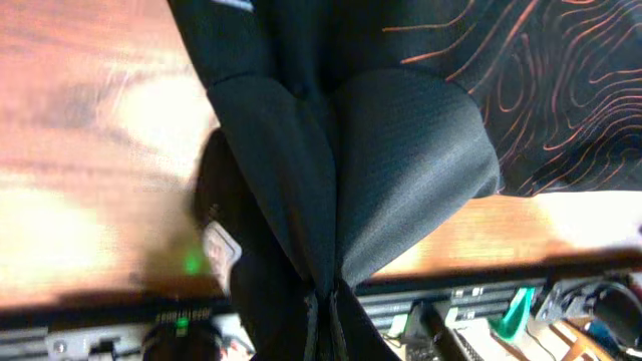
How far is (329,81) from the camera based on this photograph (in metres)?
0.22

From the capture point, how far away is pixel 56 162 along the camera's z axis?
0.22 metres

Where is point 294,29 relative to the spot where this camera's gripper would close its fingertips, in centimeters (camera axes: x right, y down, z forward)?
(-1.8, -12.9, 10.8)

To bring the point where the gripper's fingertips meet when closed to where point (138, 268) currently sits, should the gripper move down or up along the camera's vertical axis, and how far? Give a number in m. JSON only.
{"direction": "down", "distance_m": 0.039}

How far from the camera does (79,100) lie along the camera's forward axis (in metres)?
0.20

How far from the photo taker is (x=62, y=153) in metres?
0.22

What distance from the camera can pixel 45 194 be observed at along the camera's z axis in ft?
0.74

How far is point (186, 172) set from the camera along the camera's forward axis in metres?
0.24

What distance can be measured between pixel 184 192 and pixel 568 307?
0.46 m

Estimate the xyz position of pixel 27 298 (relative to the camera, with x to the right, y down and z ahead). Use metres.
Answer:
(-0.240, 0.094, 0.261)

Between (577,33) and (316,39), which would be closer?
(316,39)

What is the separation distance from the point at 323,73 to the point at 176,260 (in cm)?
19.6

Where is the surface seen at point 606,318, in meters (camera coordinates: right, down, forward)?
(0.342, 0.166, 0.391)

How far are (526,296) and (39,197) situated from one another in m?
0.48

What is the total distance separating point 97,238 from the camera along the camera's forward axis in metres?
0.25

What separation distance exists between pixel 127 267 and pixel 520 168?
36.3cm

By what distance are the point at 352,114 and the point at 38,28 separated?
0.18 m

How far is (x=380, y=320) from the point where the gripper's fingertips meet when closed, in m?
0.28

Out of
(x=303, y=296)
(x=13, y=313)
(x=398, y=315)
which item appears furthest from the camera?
(x=398, y=315)

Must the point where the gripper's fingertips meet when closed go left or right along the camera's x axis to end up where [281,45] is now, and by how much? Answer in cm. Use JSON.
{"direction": "left", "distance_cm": 2.6}

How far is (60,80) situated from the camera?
0.20 m

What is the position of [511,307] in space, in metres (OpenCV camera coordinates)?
(0.221, 0.149, 0.382)

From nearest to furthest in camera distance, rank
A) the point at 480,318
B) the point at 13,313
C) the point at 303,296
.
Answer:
the point at 303,296
the point at 13,313
the point at 480,318

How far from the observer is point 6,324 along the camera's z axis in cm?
25.5

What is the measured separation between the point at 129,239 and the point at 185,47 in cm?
15.6

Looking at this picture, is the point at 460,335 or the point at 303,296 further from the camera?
the point at 460,335

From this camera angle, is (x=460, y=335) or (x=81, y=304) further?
(x=460, y=335)
